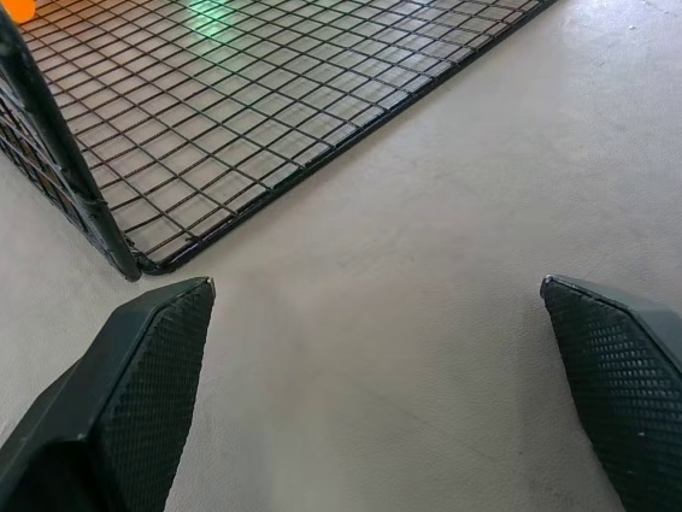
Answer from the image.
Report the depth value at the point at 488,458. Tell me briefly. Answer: Looking through the camera, the point at 488,458 is about 0.090 m away.
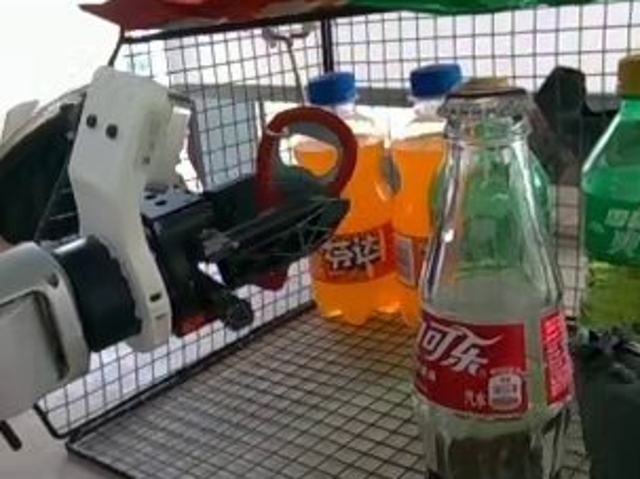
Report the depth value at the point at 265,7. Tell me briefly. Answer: Looking through the camera, the point at 265,7 is about 0.344 m away.
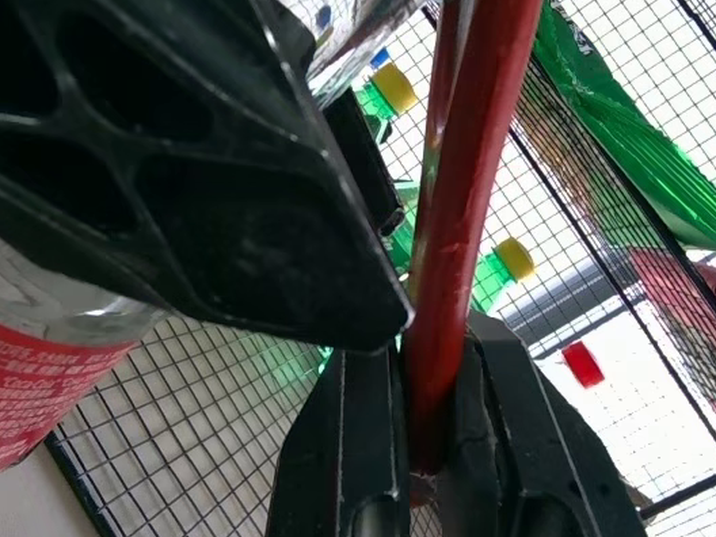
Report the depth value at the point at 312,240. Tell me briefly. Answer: Looking through the camera, the point at 312,240 is about 0.051 m away.
